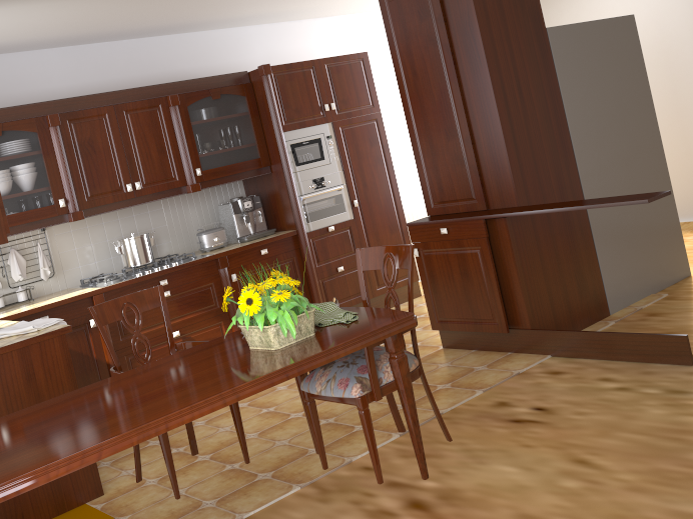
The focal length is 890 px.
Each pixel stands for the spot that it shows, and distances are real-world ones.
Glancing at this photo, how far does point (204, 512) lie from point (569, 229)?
258 cm

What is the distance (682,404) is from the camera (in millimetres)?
3721

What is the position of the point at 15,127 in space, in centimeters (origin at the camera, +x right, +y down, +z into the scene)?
(-203, -81, 542)

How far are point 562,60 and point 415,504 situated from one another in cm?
291

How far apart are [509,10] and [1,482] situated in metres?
3.74

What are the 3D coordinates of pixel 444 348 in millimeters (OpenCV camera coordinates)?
(594, 535, 5462)

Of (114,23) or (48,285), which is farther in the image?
(48,285)

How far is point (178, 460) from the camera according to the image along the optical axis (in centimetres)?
455

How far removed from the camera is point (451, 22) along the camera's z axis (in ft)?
16.0

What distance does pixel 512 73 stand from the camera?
4.87 meters

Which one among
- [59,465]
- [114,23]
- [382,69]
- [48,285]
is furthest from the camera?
[382,69]

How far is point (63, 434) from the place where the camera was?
2.50 m

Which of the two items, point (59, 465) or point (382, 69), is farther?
point (382, 69)

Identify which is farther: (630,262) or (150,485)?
(630,262)

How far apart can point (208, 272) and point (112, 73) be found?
5.32 feet

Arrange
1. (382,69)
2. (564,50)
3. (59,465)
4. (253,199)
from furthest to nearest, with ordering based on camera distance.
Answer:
(382,69), (253,199), (564,50), (59,465)

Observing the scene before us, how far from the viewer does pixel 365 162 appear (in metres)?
6.91

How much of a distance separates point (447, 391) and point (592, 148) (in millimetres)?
1781

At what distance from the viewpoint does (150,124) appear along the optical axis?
596 centimetres

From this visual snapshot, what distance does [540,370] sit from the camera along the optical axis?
15.2 feet

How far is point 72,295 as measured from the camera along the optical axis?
5.54 m

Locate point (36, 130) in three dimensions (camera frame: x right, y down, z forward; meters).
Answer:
(-1.93, -0.81, 5.50)

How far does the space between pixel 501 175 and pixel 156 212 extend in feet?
8.99
